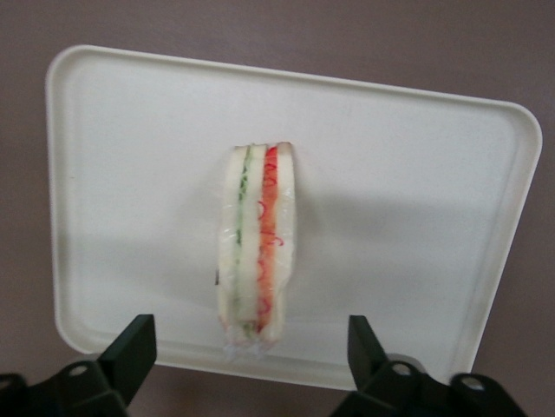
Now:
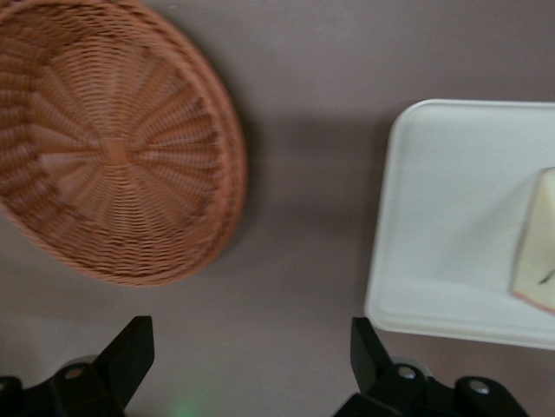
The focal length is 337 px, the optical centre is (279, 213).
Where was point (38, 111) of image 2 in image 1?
out of view
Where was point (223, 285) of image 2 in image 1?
out of view
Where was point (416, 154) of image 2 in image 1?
[93, 118]
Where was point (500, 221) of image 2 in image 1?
[202, 212]
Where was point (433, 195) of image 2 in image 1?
[120, 172]
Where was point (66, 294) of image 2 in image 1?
out of view
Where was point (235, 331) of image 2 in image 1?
out of view
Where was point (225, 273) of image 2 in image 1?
out of view
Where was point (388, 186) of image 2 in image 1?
[67, 157]
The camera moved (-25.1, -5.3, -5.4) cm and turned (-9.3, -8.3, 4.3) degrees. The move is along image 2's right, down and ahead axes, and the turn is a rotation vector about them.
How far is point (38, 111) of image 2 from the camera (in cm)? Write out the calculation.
Same point in image 1: out of view, so can't triangulate
Depth by eye ~ 36.0 cm
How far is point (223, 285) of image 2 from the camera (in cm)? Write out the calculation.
Same point in image 1: out of view, so can't triangulate
Depth by eye ~ 43.2 cm
